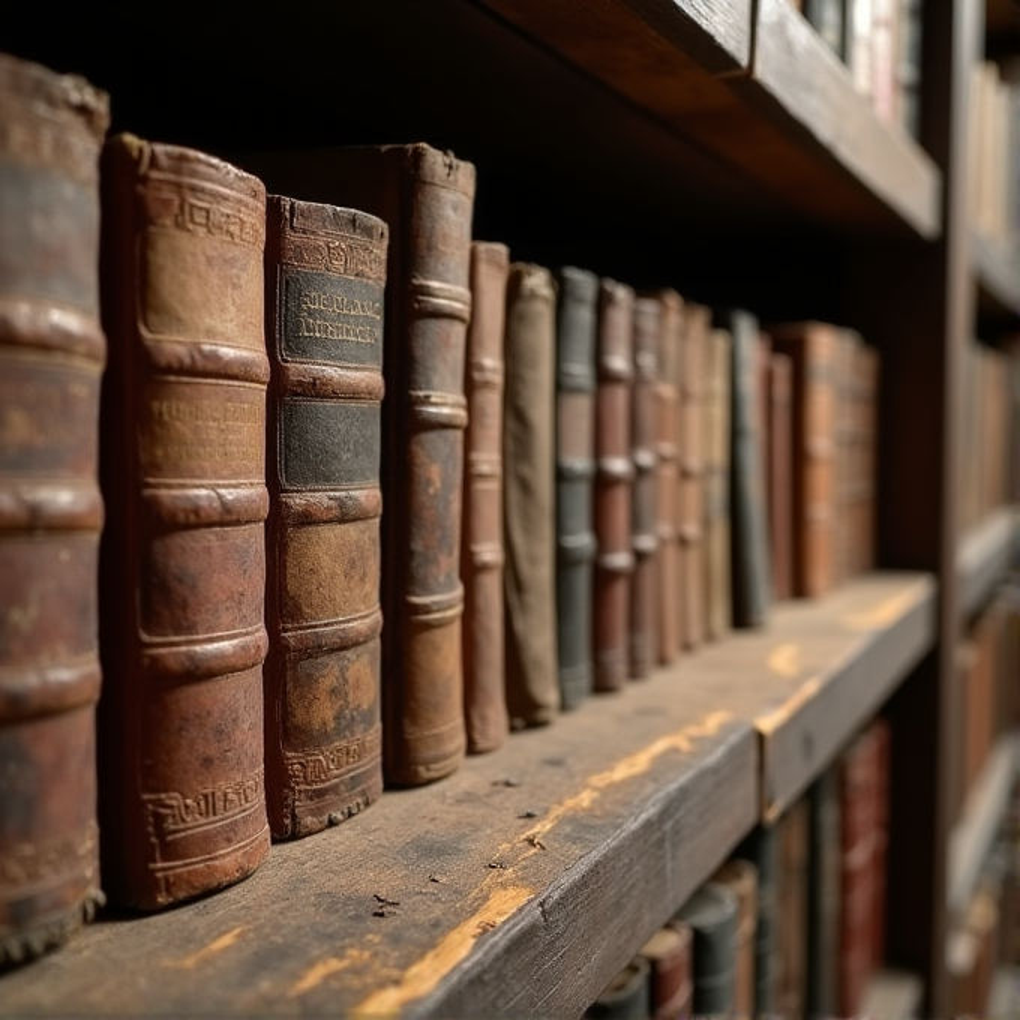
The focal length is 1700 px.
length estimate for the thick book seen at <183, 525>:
23.5cm
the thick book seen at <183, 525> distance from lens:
53.2cm
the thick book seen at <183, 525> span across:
4.7cm
